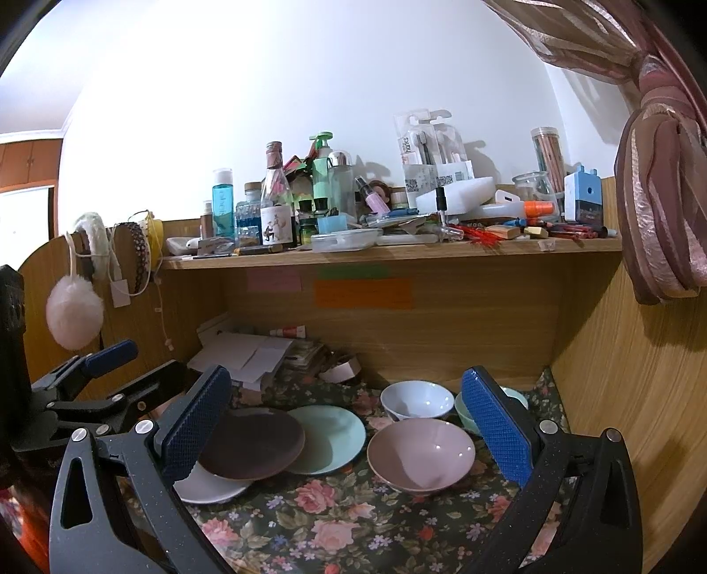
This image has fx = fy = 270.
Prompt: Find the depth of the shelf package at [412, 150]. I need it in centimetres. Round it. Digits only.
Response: 41

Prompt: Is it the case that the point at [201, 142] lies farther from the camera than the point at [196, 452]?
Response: yes

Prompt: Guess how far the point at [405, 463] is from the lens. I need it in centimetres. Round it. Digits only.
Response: 36

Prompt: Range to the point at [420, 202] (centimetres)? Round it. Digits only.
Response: 35

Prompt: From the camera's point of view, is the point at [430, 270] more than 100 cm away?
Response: no

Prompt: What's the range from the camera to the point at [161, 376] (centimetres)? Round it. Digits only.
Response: 12

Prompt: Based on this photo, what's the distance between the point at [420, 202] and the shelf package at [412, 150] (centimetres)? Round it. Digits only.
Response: 14

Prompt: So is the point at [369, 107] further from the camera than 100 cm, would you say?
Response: no

